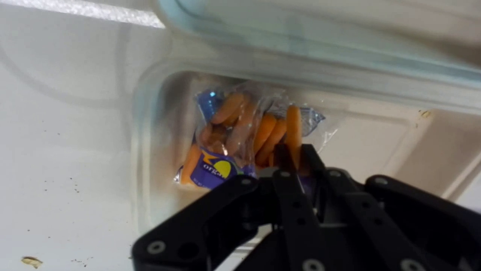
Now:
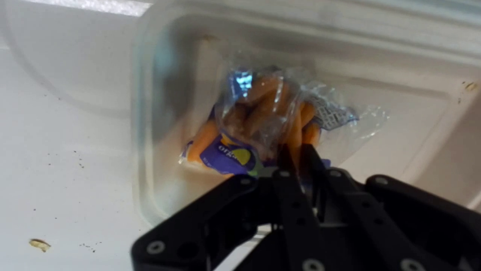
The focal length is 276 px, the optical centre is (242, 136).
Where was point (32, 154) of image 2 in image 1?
[27, 182]
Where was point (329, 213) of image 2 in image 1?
on the gripper
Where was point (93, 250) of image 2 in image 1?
[84, 265]
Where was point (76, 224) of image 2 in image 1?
[70, 242]
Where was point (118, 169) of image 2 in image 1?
[112, 191]
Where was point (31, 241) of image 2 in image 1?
[23, 259]
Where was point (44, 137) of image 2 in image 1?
[39, 166]
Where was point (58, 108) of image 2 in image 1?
[54, 140]
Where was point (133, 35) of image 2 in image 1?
[127, 77]
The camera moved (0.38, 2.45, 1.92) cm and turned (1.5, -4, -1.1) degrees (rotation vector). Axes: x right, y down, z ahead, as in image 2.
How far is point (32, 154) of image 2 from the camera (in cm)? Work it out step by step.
Match in image 1: (27, 182)
Lens distortion: small
With the camera's turn undone = (27, 182) rotated by (-1.5, 4, 1.1) degrees = (55, 183)
Shift in y = 183 − 154 = 29 px
Pixels from centre = 183 − 136 = 47 px
Depth = (focal length × move down − pixels from centre × move ahead) ÷ shift = (276 × 2.45 − 47 × 1.92) ÷ 29 = (676.2 − 90.24) ÷ 29 = 585.96 ÷ 29 = 20.2 cm
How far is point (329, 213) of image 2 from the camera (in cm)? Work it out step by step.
Match in image 1: it moves with the camera, so can't triangulate
Estimated depth ≈ 12.0 cm
